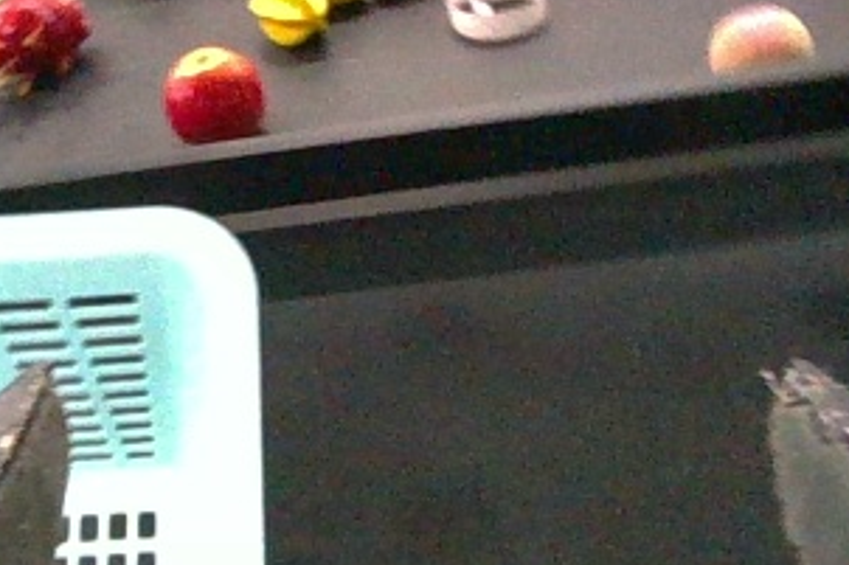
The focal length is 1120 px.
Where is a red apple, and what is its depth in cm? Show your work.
Pixel: (215, 94)
Opposite edges: (164, 95), (265, 95)
Span in pixels = 265 - 164 = 101 px
True span ~ 9.2 cm
Distance = focal length * true span / span in pixels = 1120 * 9.2 / 101 = 102.0 cm
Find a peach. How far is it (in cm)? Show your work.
Pixel: (760, 37)
Opposite edges: (710, 48), (809, 28)
Span in pixels = sqrt((809 - 710)**2 + (48 - 28)**2) = 101 px
True span ~ 8.0 cm
Distance = focal length * true span / span in pixels = 1120 * 8.0 / 101 = 88.7 cm
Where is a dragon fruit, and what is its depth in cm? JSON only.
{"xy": [18, 37], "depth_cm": 115.9}
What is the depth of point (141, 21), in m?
1.300
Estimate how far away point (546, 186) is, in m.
0.787
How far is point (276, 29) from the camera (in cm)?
116.7
